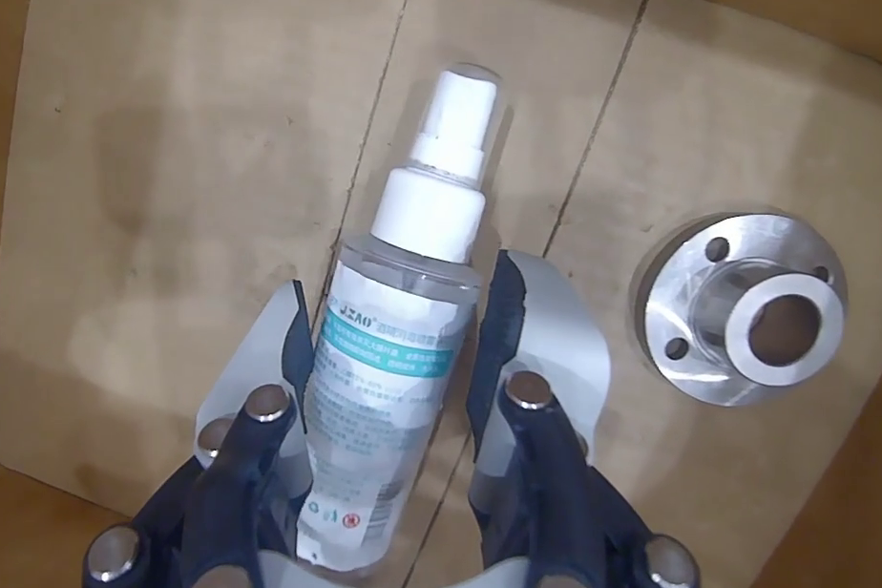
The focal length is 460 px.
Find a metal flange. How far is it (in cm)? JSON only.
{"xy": [681, 281], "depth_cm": 12.6}
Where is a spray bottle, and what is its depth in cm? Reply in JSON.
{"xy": [428, 205], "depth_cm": 10.7}
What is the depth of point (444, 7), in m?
0.12
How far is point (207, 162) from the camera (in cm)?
14.3
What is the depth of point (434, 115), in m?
0.11
